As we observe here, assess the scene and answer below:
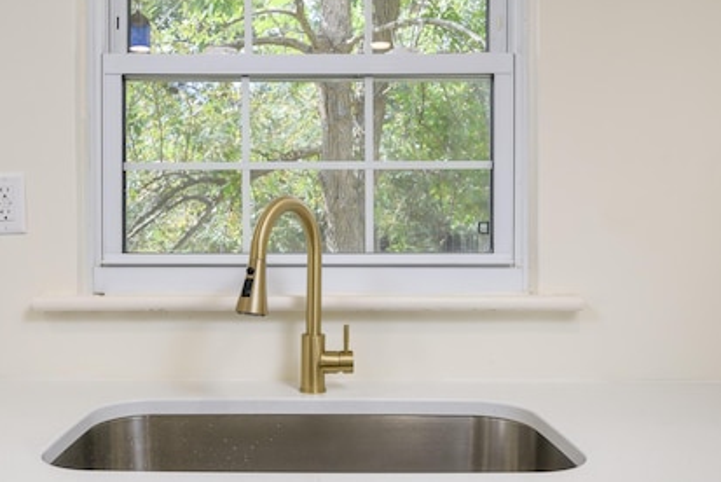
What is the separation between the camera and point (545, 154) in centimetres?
133

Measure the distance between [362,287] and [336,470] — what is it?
1.20ft

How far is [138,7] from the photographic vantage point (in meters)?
1.36

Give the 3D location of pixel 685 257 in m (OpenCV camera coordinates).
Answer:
(0.65, 0.03, 1.35)

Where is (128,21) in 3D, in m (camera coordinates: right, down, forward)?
(-0.51, -0.48, 1.35)

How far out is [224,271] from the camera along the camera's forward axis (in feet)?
4.34

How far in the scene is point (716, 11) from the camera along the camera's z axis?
1.35 metres

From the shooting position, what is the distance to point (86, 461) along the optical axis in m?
1.04

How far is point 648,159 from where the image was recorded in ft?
4.41

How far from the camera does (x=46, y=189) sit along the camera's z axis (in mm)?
1240

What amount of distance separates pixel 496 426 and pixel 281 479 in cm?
53

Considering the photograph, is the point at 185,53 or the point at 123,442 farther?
the point at 185,53

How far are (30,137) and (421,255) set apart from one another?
84 cm

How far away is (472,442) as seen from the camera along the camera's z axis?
1.18 metres

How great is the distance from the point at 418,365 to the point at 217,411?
41 cm

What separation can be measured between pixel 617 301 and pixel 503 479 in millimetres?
674

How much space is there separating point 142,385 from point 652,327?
1024 mm

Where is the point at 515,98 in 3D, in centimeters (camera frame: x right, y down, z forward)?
(32, -30, 138)

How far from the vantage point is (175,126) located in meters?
1.37

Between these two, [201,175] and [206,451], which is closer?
[206,451]
